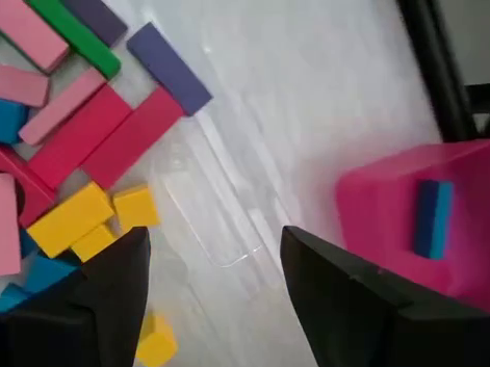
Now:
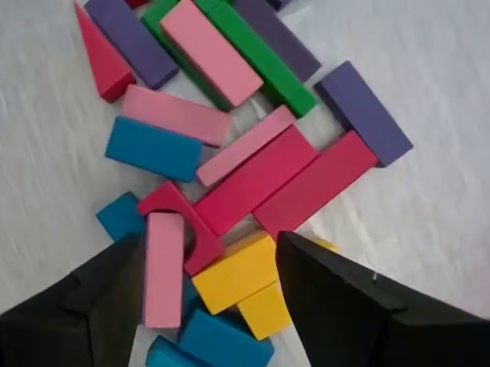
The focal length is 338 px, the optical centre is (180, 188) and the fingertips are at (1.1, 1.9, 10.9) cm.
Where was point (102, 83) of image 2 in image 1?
out of view
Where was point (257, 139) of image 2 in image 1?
[73, 100]
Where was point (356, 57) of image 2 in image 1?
[157, 18]
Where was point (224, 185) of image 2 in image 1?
[49, 143]
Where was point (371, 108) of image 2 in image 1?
[173, 65]
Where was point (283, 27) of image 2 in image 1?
out of view
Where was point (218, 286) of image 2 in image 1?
[52, 233]
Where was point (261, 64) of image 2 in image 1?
[65, 30]
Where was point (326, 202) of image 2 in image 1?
[143, 152]
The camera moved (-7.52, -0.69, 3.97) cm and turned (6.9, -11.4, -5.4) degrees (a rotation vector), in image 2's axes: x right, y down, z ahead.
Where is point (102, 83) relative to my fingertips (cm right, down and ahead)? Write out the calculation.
Same point in image 1: out of view, so can't triangulate
Depth ≈ 22.1 cm
Right of the camera = (x − centre x) × depth ÷ focal length = (102 − 180) × 22.1 ÷ 338 = -5.1 cm
Down from the camera = (y − centre y) × depth ÷ focal length = (83 − 188) × 22.1 ÷ 338 = -6.9 cm
From the fingertips = (right, down, depth) − fingertips = (-5.1, -6.9, 22.1) − (1.1, 1.9, 10.9) = (-6.2, -8.8, 11.2) cm
Between the fingers? no
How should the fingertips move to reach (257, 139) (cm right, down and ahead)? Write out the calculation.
Same point in image 1: (73, 100)
Lens distortion: small
With the camera's turn undone = (73, 100) rotated by (-6.9, 11.4, 5.4) degrees = (151, 139)
Shift in x = 151 − 257 = -106 px
Pixels from centre = 151 − 180 = -29 px
Depth = (focal length × move right − pixels from centre × move ahead) ÷ shift = (338 × (-7.52) − (-29) × 3.97) ÷ (-106) = (-2541.76 − (-115.13)) ÷ (-106) = -2426.63 ÷ (-106) = 22.9 cm
Right of the camera = (x − centre x) × depth ÷ focal length = (257 − 180) × 22.9 ÷ 338 = 5.2 cm
Down from the camera = (y − centre y) × depth ÷ focal length = (139 − 188) × 22.9 ÷ 338 = -3.3 cm
From the fingertips = (right, down, depth) − fingertips = (5.2, -3.3, 22.9) − (1.1, 1.9, 10.9) = (4.1, -5.2, 12.0) cm
Between the fingers? no
